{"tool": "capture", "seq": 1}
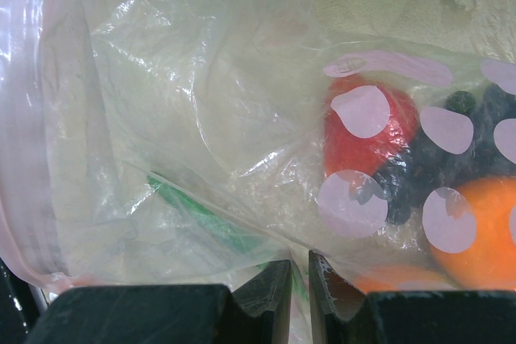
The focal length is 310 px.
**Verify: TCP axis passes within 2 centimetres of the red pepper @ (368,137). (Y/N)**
N

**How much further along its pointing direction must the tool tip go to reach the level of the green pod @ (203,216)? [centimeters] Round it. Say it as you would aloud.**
Five centimetres

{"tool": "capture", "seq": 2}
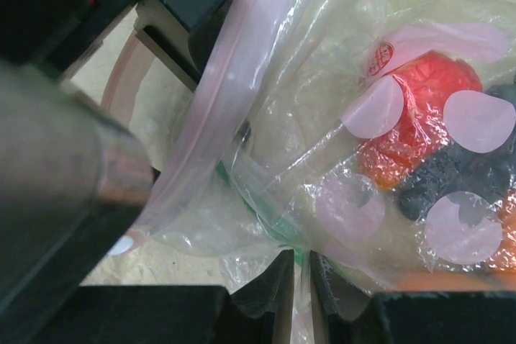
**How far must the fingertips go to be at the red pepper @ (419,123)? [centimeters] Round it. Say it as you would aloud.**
Eight centimetres

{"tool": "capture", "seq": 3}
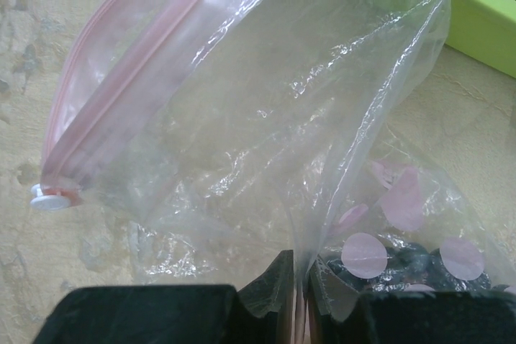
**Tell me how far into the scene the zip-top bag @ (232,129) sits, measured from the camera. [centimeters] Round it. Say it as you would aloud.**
Twenty centimetres

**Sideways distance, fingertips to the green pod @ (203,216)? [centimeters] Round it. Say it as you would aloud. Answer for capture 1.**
Left six centimetres

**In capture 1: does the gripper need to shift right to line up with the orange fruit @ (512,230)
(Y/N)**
Y

